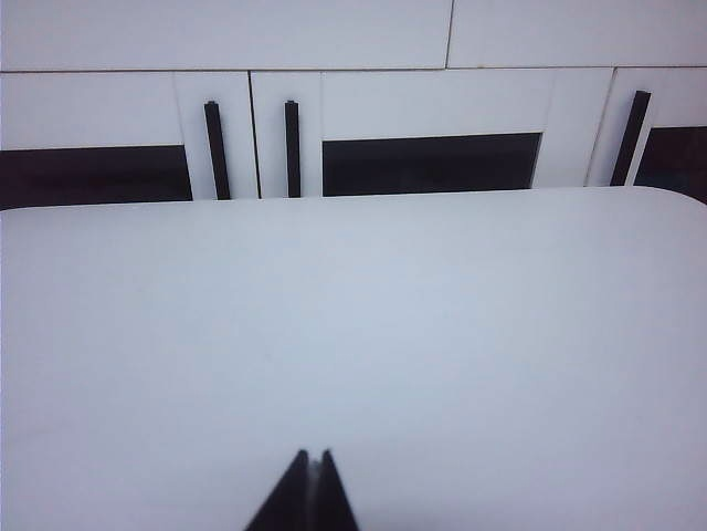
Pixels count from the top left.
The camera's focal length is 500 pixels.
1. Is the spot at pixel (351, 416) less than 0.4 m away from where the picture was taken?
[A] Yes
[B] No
[A] Yes
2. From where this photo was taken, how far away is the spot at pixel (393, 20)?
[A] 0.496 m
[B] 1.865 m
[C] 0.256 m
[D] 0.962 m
[A] 0.496 m
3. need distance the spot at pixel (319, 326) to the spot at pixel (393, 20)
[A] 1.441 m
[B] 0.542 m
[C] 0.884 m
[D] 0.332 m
[D] 0.332 m
